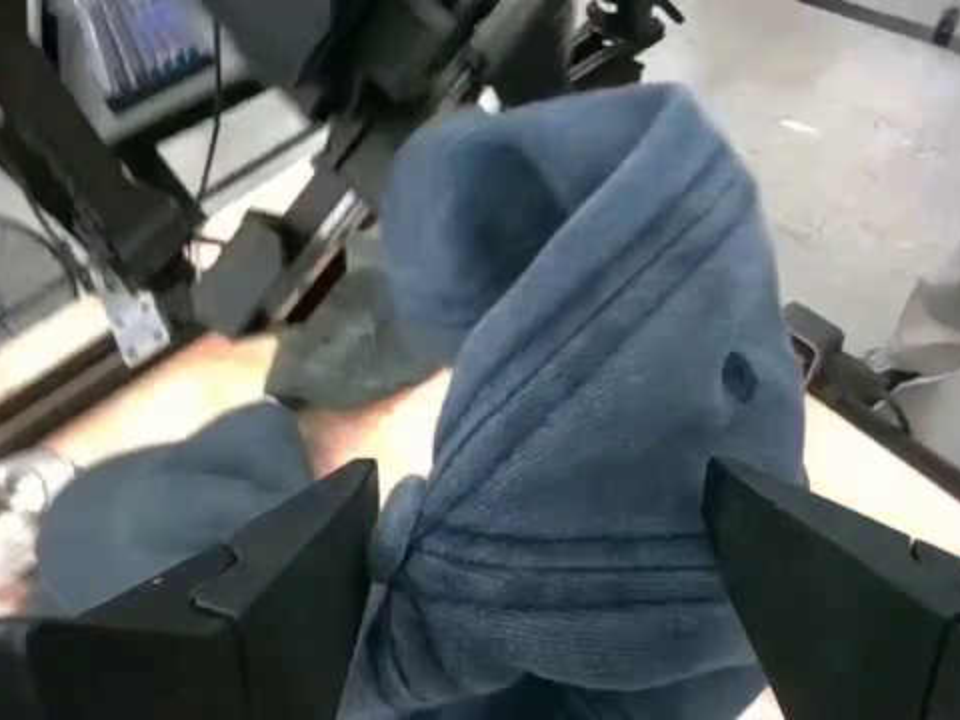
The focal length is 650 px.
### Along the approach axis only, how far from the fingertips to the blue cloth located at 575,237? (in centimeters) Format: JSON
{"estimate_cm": 0.7}

